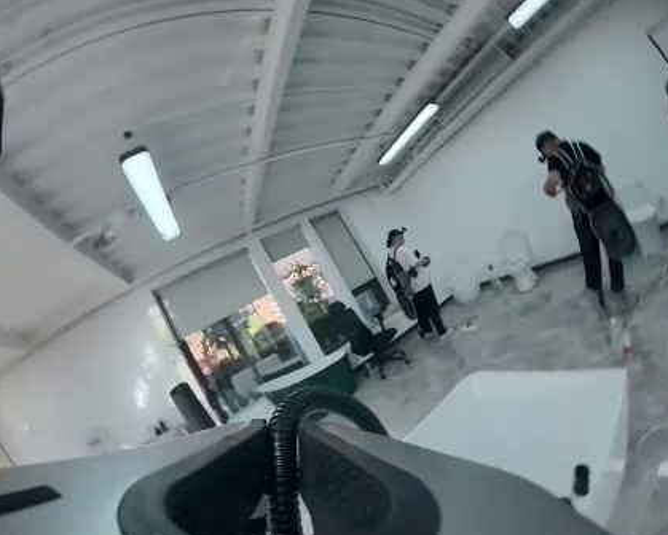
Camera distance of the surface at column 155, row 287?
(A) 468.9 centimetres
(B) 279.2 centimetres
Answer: (B) 279.2 centimetres
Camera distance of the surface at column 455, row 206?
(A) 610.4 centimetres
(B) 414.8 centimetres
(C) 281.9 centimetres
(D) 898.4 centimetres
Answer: (B) 414.8 centimetres
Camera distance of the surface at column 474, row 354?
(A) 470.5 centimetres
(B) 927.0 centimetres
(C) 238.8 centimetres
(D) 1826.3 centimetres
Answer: (C) 238.8 centimetres
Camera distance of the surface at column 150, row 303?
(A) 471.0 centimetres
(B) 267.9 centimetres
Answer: (B) 267.9 centimetres
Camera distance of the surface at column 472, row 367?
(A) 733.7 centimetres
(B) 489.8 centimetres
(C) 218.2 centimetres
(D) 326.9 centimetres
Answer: (C) 218.2 centimetres
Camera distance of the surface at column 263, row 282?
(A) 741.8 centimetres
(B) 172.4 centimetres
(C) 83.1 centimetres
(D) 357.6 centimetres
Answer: (D) 357.6 centimetres
